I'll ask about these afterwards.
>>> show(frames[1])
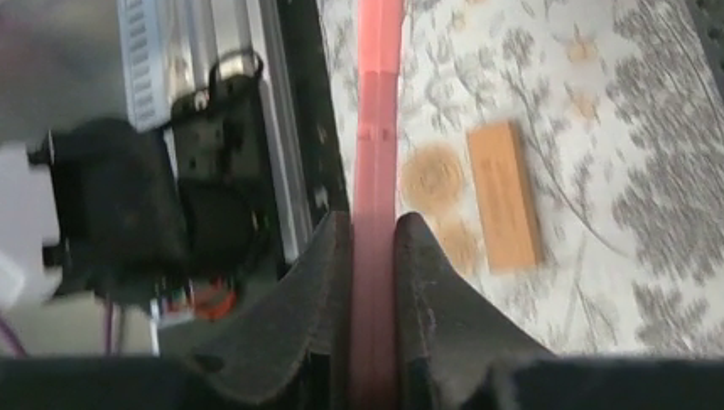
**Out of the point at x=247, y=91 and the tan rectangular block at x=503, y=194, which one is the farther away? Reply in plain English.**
Looks like the point at x=247, y=91.

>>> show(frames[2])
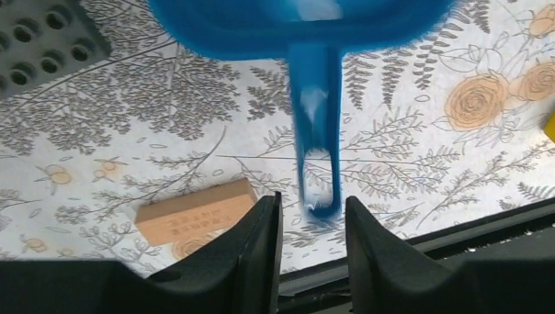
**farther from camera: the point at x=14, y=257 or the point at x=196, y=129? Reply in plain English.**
The point at x=14, y=257 is the farther one.

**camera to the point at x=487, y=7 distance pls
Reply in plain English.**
0.194 m from the camera.

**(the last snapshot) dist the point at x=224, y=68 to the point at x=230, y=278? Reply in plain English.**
~0.155 m

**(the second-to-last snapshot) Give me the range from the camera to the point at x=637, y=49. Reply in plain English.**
0.353 m or so.

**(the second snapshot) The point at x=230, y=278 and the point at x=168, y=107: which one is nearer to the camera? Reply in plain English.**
The nearer one is the point at x=230, y=278.

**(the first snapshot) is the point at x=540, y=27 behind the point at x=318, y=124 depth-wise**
no

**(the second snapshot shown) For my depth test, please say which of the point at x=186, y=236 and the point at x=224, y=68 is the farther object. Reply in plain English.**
The point at x=186, y=236 sits farther back.

